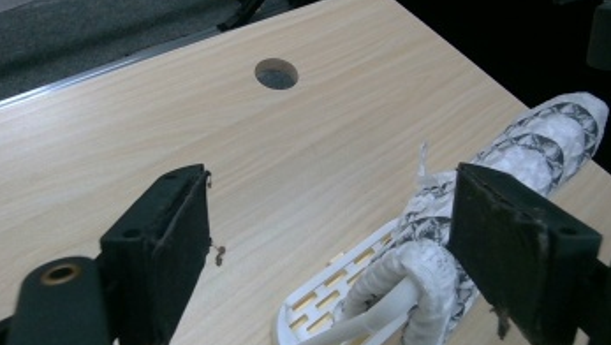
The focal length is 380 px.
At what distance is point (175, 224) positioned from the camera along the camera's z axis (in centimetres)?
7.5

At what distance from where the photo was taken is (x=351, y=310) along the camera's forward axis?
0.522 ft

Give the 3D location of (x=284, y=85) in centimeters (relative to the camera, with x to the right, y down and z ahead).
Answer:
(-2.4, -9.7, 42.1)

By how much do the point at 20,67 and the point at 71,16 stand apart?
0.869ft

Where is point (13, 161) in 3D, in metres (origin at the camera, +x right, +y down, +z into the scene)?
(-0.241, -0.010, 0.308)

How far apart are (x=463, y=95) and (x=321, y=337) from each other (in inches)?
14.64

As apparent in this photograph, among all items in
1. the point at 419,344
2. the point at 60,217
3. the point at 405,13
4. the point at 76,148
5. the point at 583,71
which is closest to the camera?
the point at 419,344

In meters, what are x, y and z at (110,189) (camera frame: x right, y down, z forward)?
(-0.162, 0.014, 0.313)

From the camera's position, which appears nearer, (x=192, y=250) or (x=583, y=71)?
(x=192, y=250)

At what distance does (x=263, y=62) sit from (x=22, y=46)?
112.4 cm

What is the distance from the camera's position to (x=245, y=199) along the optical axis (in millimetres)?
332

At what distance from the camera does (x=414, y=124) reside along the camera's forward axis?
1.377 feet

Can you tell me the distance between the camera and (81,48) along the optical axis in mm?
1187

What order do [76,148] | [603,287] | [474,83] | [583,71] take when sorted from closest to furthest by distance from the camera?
[603,287] → [76,148] → [474,83] → [583,71]

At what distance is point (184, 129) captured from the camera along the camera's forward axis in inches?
14.09

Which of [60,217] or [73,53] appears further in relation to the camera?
[73,53]

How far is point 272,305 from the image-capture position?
11.48 inches

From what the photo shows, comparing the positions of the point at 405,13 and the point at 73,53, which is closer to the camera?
the point at 405,13

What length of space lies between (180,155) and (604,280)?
0.324m

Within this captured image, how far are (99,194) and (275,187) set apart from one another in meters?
0.146

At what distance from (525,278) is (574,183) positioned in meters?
0.431

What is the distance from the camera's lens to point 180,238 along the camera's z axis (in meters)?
0.079

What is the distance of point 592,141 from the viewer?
0.557 ft
